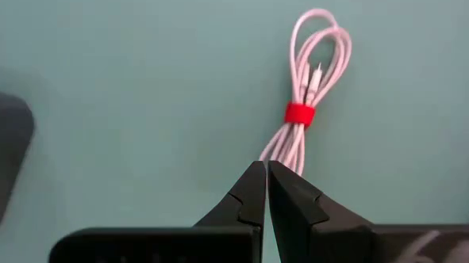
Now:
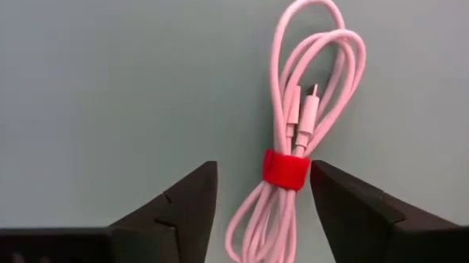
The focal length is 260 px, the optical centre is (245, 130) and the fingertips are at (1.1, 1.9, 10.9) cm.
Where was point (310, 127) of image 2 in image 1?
[315, 89]
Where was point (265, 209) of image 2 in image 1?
[287, 138]
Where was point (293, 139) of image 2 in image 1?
[304, 95]
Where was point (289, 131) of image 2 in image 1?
[301, 91]
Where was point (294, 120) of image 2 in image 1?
[304, 85]
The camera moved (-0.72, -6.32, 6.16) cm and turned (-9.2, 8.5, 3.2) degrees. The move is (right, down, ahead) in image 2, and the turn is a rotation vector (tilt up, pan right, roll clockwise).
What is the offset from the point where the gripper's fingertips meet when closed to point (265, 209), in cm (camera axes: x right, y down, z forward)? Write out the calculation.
Same point in image 1: (287, 138)
Lens distortion: small
With the camera's turn undone = (287, 138) rotated by (9.2, -8.5, -3.2) degrees = (247, 95)
Parallax in y = 95 − 209 = -114 px
Pixels from centre = 95 − 130 = -35 px
Depth = (focal length × move down − pixels from centre × move ahead) / parallax = (260 × (-6.32) − (-35) × 6.16) / (-114) = (-1643.2 − (-215.6)) / (-114) = -1427.6 / (-114) = 12.5 cm
Right of the camera = (x − centre x) × depth / focal length = (265 − 245) × 12.5 / 260 = 1.0 cm
Down from the camera = (y − centre y) × depth / focal length = (209 − 130) × 12.5 / 260 = 3.8 cm
From the fingertips = (right, down, depth) − fingertips = (1.0, 3.8, 12.5) − (1.1, 1.9, 10.9) = (-0.1, 1.9, 1.6) cm
Between the fingers? no
